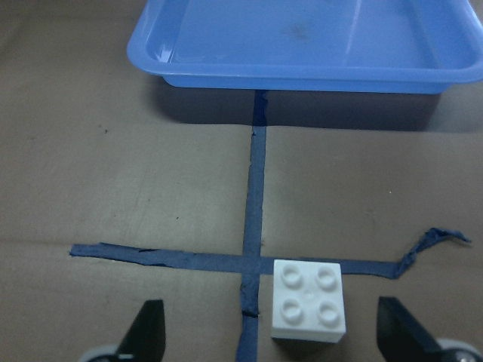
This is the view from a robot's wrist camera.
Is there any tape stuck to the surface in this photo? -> Yes, there is tape.
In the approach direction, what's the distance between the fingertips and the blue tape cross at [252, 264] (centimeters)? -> Something like 3.4 cm.
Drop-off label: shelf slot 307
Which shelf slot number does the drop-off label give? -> The label gives shelf slot 307.
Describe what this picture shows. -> A white toy brick with four studs sits between two dark gripper fingers on a brownish surface marked with crossing strips of blue tape, with a blue plastic tray at the top.
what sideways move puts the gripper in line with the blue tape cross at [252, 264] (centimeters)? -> Roughly 0.7 cm left for the blue tape cross at [252, 264].
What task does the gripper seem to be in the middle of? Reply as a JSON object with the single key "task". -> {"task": "picking up a toy building brick, possibly to put it in the bin"}
